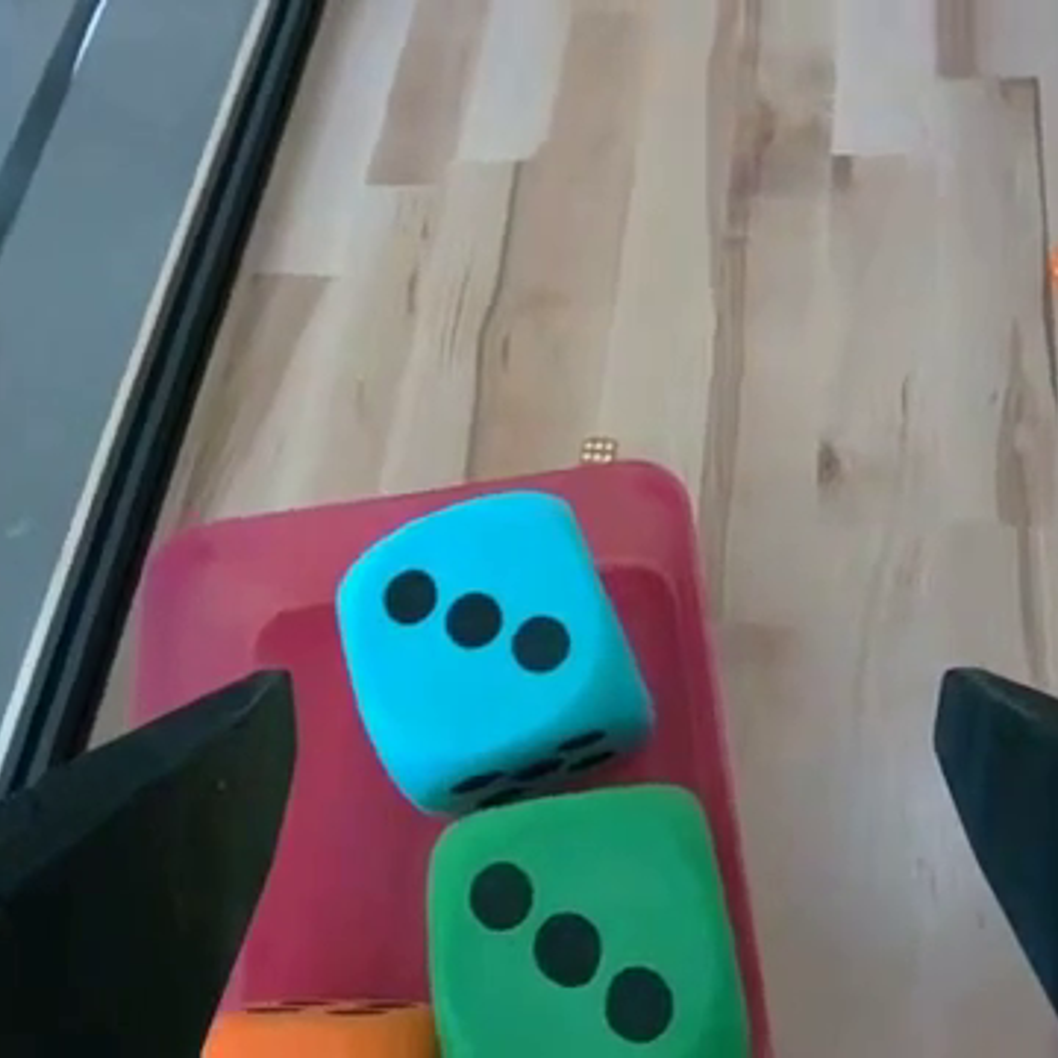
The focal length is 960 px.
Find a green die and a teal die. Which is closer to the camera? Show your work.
Green die: pixel (580, 921), depth ≈ 24.3 cm
Teal die: pixel (489, 645), depth ≈ 27.5 cm
Compare the depths: 24.3 < 27.5
Closer: green die
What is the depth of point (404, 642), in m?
0.280
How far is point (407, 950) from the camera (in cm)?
32.5
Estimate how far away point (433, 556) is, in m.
0.290
